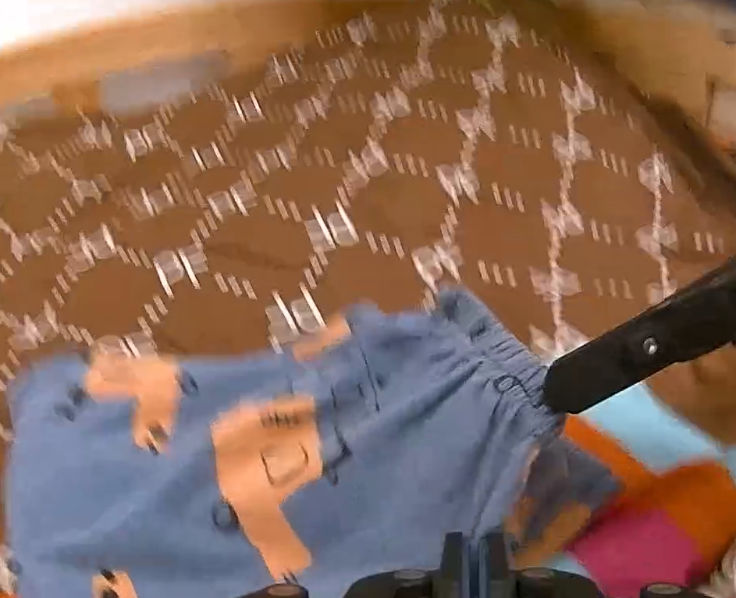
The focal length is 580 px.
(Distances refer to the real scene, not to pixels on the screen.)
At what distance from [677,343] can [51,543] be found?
20.2 cm

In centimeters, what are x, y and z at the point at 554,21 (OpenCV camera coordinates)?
(17.8, -30.1, 53.7)

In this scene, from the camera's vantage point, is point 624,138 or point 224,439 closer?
point 224,439

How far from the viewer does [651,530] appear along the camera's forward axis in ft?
0.571

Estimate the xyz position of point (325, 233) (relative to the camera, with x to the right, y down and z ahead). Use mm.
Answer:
(-28, -42, 374)

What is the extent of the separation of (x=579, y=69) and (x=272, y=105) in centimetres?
27.6

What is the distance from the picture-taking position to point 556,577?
0.296 feet

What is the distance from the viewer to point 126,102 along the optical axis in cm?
53.0

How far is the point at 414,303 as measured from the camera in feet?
1.141

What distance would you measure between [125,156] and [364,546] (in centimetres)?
42.0

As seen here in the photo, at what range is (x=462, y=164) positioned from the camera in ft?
1.348

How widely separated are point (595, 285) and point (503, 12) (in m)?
0.335

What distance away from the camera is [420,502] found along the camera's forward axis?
161 mm

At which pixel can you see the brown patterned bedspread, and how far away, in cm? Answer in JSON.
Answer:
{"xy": [324, 179], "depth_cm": 40.7}

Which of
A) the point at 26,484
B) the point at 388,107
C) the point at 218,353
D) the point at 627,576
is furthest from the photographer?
the point at 388,107

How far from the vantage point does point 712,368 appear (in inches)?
10.32

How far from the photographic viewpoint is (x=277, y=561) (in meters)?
0.160

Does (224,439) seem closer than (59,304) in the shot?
Yes

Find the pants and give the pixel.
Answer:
(277, 460)
